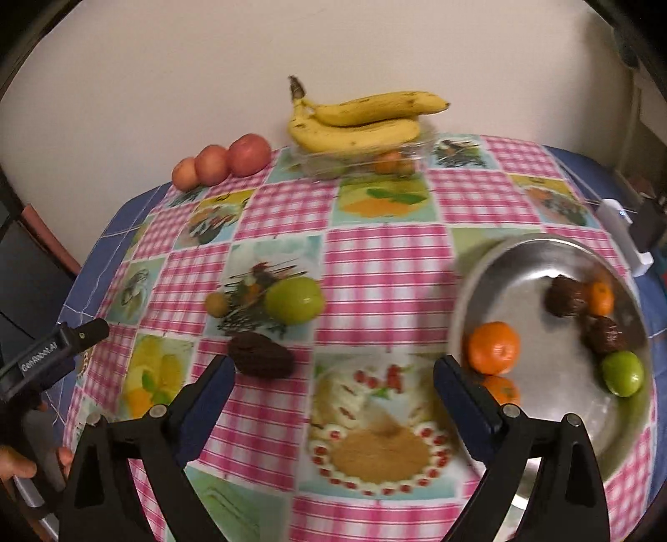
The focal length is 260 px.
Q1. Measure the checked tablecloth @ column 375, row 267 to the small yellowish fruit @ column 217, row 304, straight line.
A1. 6.1 inches.

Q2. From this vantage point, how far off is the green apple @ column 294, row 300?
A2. 7.8 inches.

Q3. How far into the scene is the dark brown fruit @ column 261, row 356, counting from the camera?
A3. 7.3 inches.

